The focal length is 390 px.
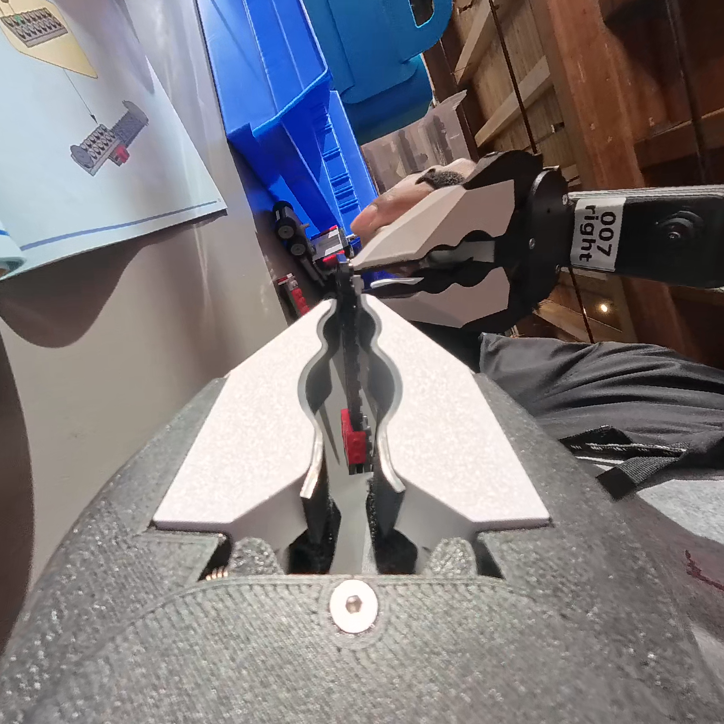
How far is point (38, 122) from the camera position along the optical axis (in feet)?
0.421

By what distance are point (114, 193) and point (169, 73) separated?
0.567 feet

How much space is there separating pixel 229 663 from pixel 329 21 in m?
0.828

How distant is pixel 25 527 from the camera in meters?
0.090

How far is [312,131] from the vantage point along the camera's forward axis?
54.6cm

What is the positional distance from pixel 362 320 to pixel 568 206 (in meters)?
0.180

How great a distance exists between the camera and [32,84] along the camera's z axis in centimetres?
13.2

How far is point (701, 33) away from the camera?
2.650 m

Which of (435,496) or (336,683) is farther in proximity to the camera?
(435,496)

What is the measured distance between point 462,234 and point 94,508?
164 millimetres

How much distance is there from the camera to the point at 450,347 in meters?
0.408

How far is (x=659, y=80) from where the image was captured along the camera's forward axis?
3195 millimetres

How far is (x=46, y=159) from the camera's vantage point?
126 mm

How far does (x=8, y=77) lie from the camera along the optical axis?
0.401 feet

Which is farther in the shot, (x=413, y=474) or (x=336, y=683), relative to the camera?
(x=413, y=474)

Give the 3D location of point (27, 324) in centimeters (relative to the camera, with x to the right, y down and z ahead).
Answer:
(-9.3, -1.1, 10.5)

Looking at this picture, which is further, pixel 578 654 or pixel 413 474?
pixel 413 474

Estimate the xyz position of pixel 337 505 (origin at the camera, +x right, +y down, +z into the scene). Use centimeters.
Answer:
(-1.7, 9.8, 27.3)

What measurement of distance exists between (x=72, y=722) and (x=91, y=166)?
17.3 cm

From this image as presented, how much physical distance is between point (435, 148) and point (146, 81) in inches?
72.93

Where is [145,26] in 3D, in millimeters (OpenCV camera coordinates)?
(-145, -226, 247)
